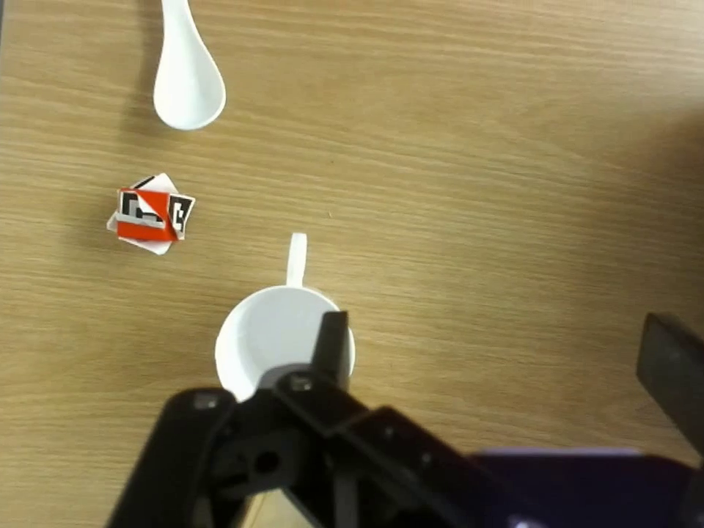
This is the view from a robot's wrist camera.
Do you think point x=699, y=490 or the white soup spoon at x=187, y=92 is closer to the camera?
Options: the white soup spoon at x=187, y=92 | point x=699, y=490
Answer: point x=699, y=490
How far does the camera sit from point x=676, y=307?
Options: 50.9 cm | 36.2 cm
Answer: 36.2 cm
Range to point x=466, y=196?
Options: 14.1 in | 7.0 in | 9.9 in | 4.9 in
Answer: 14.1 in
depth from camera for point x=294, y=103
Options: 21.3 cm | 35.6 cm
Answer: 35.6 cm
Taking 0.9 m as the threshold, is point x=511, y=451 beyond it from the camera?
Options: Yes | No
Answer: No
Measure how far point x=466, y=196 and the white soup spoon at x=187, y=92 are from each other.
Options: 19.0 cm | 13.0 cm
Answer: 19.0 cm
